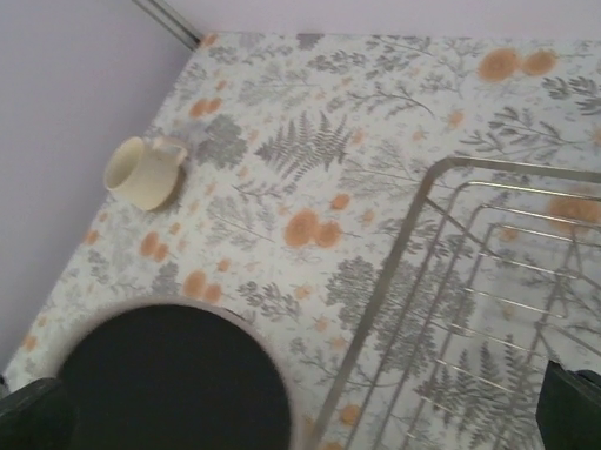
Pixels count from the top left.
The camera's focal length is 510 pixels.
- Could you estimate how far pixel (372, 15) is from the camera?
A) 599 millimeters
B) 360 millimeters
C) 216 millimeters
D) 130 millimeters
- A
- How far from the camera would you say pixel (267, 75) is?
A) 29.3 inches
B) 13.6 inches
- A
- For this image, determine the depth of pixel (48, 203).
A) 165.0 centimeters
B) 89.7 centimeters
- B
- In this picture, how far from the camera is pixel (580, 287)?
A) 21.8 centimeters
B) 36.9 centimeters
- B
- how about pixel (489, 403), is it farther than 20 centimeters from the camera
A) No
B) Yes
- B
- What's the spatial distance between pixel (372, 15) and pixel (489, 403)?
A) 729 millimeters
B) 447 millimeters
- B
